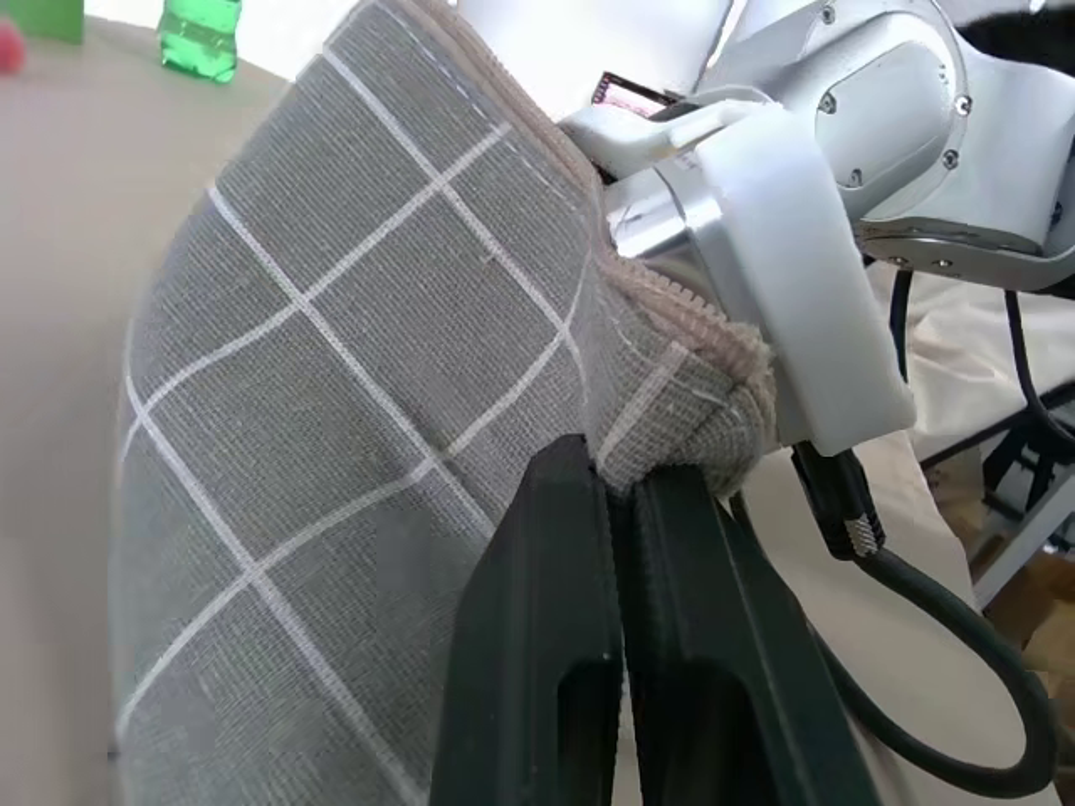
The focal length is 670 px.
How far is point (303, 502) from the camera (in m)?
0.10
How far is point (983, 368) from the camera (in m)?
0.69
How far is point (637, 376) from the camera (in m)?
0.07
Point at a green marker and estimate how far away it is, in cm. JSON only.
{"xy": [195, 29], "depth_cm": 56.1}
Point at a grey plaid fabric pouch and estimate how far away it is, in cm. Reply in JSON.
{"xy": [393, 303], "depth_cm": 11.7}
